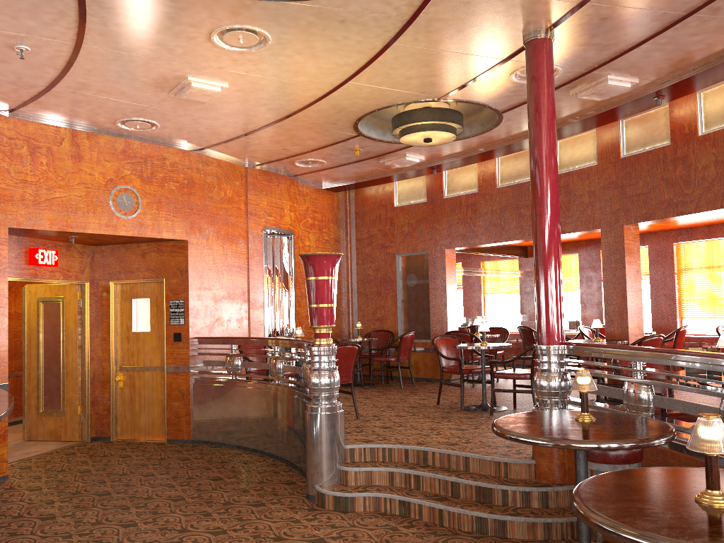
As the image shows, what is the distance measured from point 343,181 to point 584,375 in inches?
287

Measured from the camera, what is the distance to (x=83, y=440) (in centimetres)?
778

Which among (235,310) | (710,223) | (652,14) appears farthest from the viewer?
(710,223)

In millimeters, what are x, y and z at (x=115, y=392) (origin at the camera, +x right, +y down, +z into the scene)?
(-3098, 1406, 7883)

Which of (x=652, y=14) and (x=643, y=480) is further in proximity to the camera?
(x=652, y=14)

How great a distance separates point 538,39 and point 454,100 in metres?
1.57

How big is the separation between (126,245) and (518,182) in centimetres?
527

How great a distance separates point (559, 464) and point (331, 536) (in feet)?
5.56

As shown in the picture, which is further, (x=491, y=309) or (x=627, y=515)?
(x=491, y=309)

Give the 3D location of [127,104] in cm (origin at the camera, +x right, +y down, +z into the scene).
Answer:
(-228, -171, 610)

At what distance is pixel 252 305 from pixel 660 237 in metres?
6.40

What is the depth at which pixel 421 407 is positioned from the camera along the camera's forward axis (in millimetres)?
7254

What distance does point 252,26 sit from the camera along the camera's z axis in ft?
14.8

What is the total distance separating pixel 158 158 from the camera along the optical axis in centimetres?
738

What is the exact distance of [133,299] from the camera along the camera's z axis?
25.9 ft

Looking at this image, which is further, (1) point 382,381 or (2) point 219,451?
(1) point 382,381

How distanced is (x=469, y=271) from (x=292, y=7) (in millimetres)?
6718

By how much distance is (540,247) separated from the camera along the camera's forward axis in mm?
4657

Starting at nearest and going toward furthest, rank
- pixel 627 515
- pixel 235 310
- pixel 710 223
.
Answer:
pixel 627 515, pixel 235 310, pixel 710 223

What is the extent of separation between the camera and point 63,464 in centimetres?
664

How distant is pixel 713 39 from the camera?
4.96 metres

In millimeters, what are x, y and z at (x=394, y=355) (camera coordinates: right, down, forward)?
(498, 1138, 9505)

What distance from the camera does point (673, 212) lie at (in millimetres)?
6735
